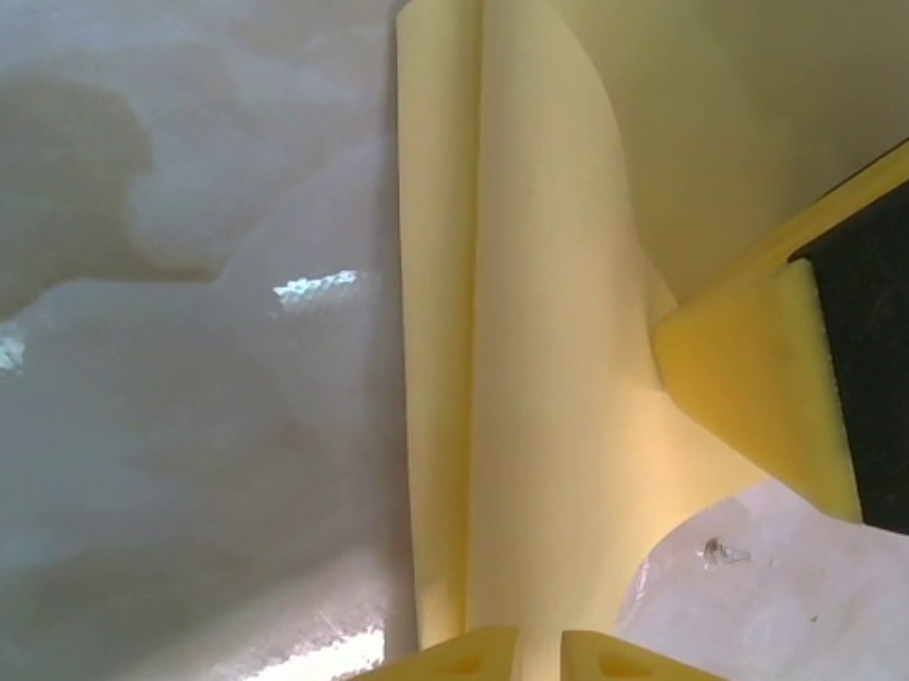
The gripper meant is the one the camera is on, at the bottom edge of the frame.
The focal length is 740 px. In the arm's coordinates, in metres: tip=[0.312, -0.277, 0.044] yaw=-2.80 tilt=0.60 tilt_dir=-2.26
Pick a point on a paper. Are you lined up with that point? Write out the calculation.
Paper: at (568, 297)
Where the gripper would land if it went straight down: (455, 586)
Error right in the picture: about 0.018 m
Error up in the picture: about 0.045 m
Picture right, in the arm's axes = (cos(yaw), sin(yaw)) = (cos(-2.80), sin(-2.80)) = (-0.942, -0.335)
Picture up, in the arm's axes = (-sin(yaw), cos(yaw)) = (0.335, -0.942)
Move = error right * picture right + error up * picture up = 0.018 * (-0.942, -0.335) + 0.045 * (0.335, -0.942) = (-0.002, -0.048) m
Goal = tip + move = (0.312, -0.277) + (-0.002, -0.048) = (0.310, -0.325) m
Distance to move = sqrt((-0.002)^2 + (-0.048)^2) = 0.048 m
Lined up (within 0.02 m)? 0.048 >= 0.02, so no
